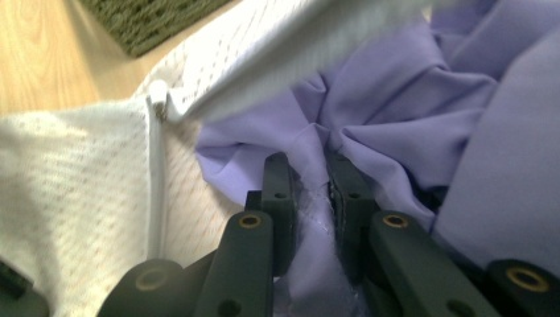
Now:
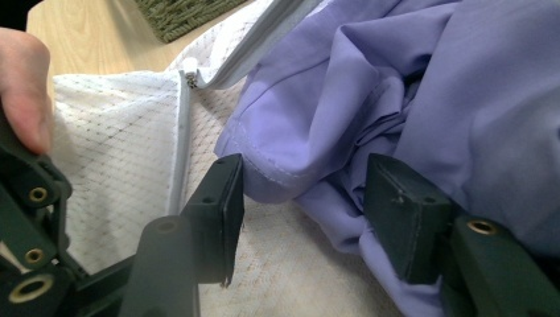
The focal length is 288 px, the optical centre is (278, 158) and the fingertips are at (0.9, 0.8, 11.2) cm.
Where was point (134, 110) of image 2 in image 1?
[96, 153]
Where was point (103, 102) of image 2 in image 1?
[59, 144]
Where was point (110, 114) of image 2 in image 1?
[69, 160]
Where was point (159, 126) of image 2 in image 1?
[127, 174]
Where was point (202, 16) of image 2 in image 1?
[175, 25]
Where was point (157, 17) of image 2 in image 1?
[121, 29]
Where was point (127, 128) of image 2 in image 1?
[91, 179]
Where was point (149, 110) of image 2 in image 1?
[115, 152]
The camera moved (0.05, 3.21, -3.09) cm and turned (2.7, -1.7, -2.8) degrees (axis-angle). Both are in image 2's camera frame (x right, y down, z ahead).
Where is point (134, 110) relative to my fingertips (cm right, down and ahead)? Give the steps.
Match in image 1: (96, 153)
Lens distortion: small
Without the rotation = (96, 153) rotated by (-2.7, 1.7, 2.8) degrees = (108, 158)
Parallax in y = 158 - 110 = 48 px
Pixels from centre = 158 - 158 = 0 px
Depth = (focal length * move down - pixels from centre * move ahead) / parallax = (288 * 3.21 - 0 * (-3.09)) / 48 = (924.48 - 0) / 48 = 924.48 / 48 = 19.3 cm
Right of the camera = (x - centre x) * depth / focal length = (134 - 278) * 19.3 / 288 = -9.7 cm
Down from the camera = (y - centre y) * depth / focal length = (110 - 158) * 19.3 / 288 = -3.2 cm
Offset = (right, down, depth) - fingertips = (-9.7, -3.2, 19.3) - (0.9, 0.8, 11.2) = (-10.6, -4.0, 8.1) cm
Between the fingers? no
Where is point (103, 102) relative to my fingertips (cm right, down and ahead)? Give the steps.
Match in image 1: (59, 144)
Lens distortion: small
Without the rotation = (59, 144) rotated by (-2.7, 1.7, 2.8) degrees = (73, 148)
Parallax in y = 148 - 102 = 46 px
Pixels from centre = 148 - 158 = -10 px
Depth = (focal length * move down - pixels from centre * move ahead) / parallax = (288 * 3.21 - (-10) * (-3.09)) / 46 = (924.48 - 30.9) / 46 = 893.58 / 46 = 19.4 cm
Right of the camera ~ -11.9 cm
Down from the camera ~ -3.9 cm
Offset = (right, down, depth) - fingertips = (-11.9, -3.9, 19.4) - (0.9, 0.8, 11.2) = (-12.8, -4.7, 8.2) cm
Between the fingers? no
